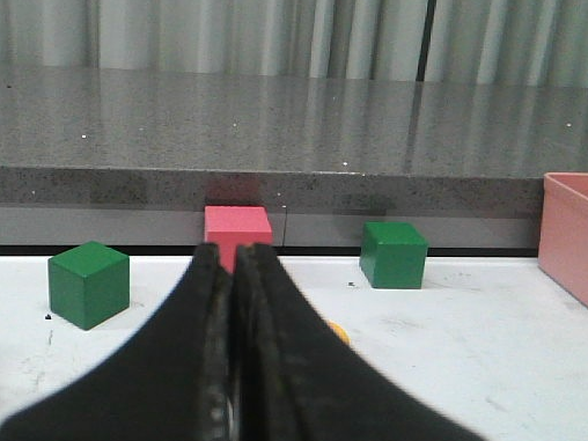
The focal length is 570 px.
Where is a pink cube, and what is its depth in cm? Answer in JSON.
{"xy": [230, 226], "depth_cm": 52.3}
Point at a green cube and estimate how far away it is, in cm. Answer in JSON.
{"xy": [89, 276], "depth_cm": 45.2}
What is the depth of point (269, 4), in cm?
114.2
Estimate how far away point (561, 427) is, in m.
0.385
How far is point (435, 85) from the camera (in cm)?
117.2
